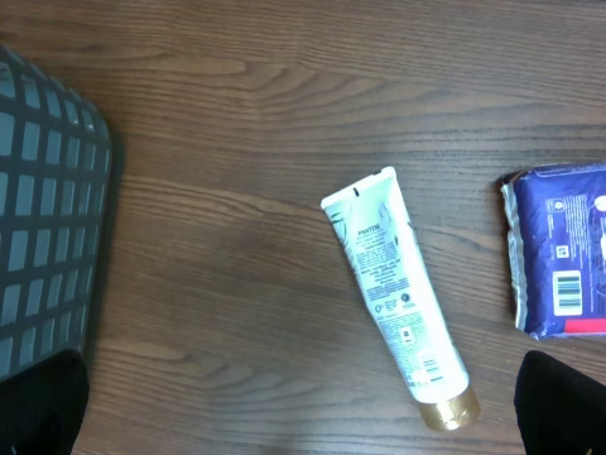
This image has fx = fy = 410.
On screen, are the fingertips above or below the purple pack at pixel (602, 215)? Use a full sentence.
The fingertips appear below the purple pack at pixel (602, 215) in the picture.
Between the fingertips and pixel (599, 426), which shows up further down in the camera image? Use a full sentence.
Pixel (599, 426) is further down in the camera image.
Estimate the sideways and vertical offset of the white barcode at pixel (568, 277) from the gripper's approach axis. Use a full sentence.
The alignment correction needed for the white barcode at pixel (568, 277) in the end effector's frame is 7.9 inches right and 3.6 inches down.
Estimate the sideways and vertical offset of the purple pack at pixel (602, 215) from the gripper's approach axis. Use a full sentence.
Aligning the claw with the purple pack at pixel (602, 215) in the end effector's frame takes 8.7 inches right and 1.9 inches down.
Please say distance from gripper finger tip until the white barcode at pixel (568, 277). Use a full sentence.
The gap between the jaw tips and the white barcode at pixel (568, 277) is about 11.3 inches.
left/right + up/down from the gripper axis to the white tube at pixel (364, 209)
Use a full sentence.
To center the white tube at pixel (364, 209) on the tool axis, the gripper moves 2.3 inches right and 2.6 inches down.
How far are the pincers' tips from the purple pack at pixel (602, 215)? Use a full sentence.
Measured from the fingertips, the purple pack at pixel (602, 215) is 11.7 inches away.
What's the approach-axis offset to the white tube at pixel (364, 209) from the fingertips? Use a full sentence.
The forward distance from the fingertips along the approach axis to the white tube at pixel (364, 209) is 9.8 inches.
